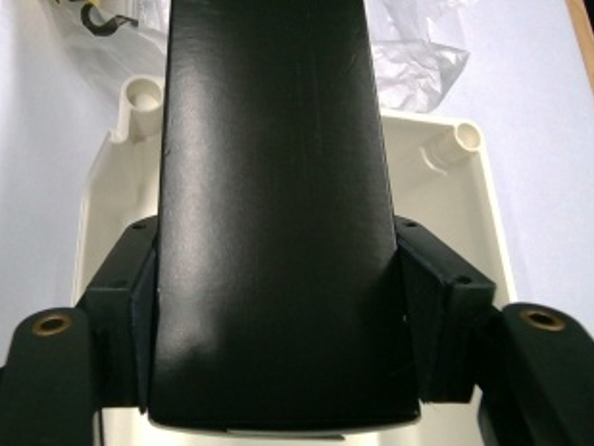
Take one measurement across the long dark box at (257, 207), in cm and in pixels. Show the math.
True size ≈ 4.8 cm
Endpoints: (160, 207), (391, 207)
Size in the image = 391 - 160 = 231 px
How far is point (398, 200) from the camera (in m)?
0.281
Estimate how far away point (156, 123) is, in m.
0.194
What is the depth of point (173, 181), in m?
0.089
